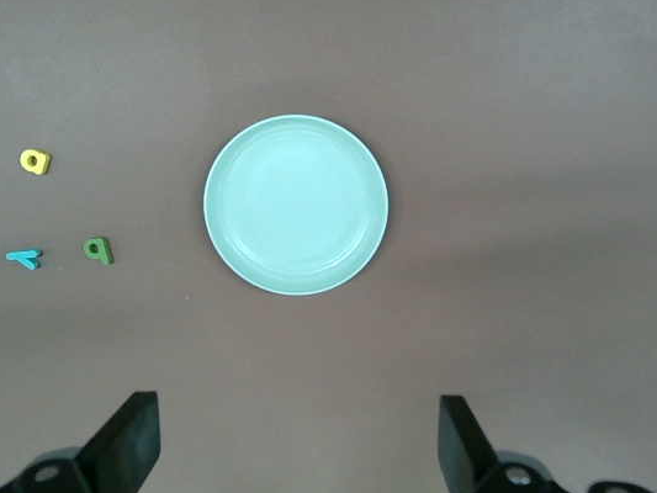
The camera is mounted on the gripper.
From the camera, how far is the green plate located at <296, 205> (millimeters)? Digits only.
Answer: 535
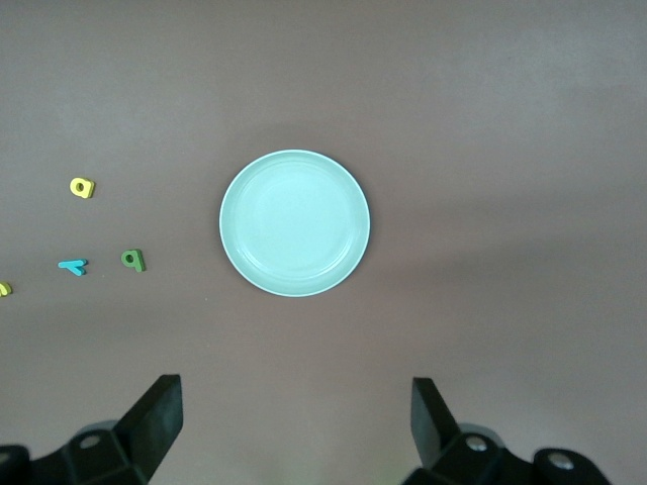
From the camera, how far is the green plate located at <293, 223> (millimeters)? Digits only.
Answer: 538
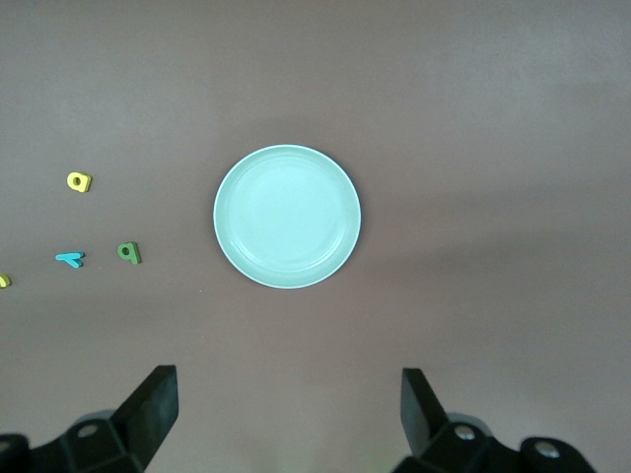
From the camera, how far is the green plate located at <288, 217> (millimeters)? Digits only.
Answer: 536
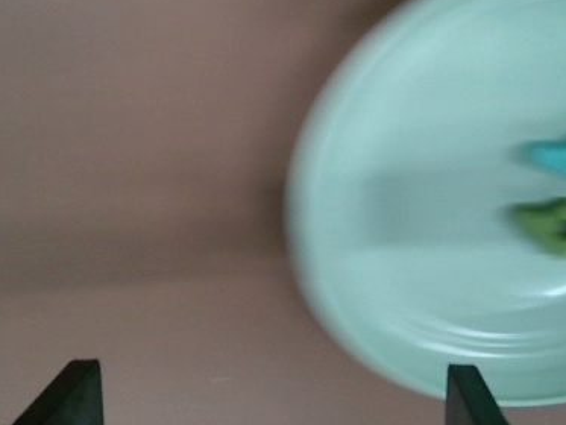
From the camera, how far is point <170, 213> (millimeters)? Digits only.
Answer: 250
